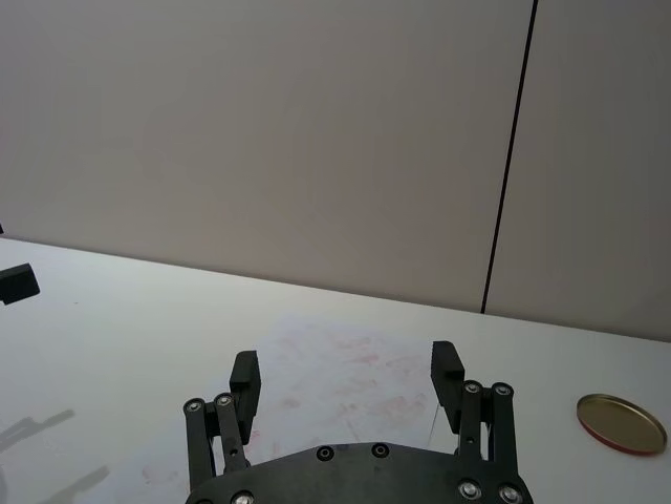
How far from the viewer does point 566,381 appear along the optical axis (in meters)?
0.412

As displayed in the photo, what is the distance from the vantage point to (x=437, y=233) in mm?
513

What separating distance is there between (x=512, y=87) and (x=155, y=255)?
1.818 ft

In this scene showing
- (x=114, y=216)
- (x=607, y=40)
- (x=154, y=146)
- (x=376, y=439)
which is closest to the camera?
(x=376, y=439)

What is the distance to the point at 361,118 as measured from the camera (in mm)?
486

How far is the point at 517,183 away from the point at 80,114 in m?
0.606

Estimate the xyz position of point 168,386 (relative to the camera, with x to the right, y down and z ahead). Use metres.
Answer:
(-0.159, 0.129, 0.394)

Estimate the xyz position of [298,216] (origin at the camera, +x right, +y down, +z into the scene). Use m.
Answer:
(-0.048, -0.048, 0.560)

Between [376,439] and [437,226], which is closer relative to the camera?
[376,439]

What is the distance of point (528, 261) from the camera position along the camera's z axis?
494mm

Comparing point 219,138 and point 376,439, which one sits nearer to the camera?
point 376,439

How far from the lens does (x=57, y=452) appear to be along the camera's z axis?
324 millimetres

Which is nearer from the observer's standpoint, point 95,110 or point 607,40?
point 607,40

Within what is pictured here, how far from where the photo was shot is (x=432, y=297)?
1.803 ft

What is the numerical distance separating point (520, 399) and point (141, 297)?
0.473 m

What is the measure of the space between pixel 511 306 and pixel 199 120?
0.471 m

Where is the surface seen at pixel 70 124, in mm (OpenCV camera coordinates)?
(-392, -191, 610)

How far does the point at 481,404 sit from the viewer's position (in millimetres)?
139

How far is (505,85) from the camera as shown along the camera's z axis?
16.94 inches

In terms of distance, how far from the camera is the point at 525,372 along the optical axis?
425 millimetres

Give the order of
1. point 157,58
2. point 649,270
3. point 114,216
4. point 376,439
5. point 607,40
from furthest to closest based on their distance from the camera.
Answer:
point 114,216, point 157,58, point 649,270, point 607,40, point 376,439

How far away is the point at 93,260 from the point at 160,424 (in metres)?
0.414

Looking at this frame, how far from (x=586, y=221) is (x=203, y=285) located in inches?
19.48
